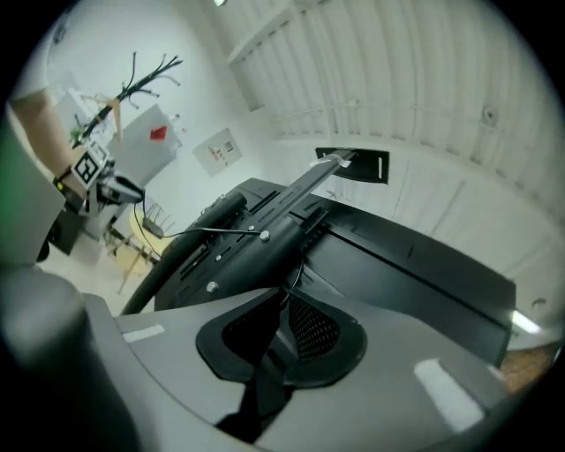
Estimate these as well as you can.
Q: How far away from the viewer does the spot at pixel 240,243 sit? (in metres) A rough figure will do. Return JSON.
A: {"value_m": 0.25}
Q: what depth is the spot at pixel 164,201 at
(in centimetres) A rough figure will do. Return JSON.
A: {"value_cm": 140}
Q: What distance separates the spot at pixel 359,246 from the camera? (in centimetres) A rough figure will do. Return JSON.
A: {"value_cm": 25}
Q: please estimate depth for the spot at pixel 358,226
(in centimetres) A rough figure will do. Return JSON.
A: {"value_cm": 29}
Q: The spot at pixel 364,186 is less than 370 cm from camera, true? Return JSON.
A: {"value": true}
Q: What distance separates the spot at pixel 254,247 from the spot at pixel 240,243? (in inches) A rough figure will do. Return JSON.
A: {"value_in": 4}
